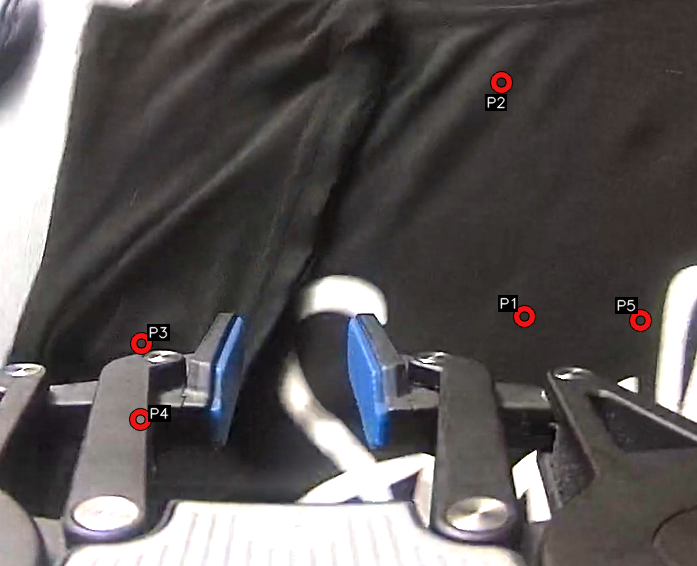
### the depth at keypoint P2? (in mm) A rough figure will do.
200

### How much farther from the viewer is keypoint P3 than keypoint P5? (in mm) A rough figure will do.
67

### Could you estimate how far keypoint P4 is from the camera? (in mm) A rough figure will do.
77

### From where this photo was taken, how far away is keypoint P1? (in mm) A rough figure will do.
177

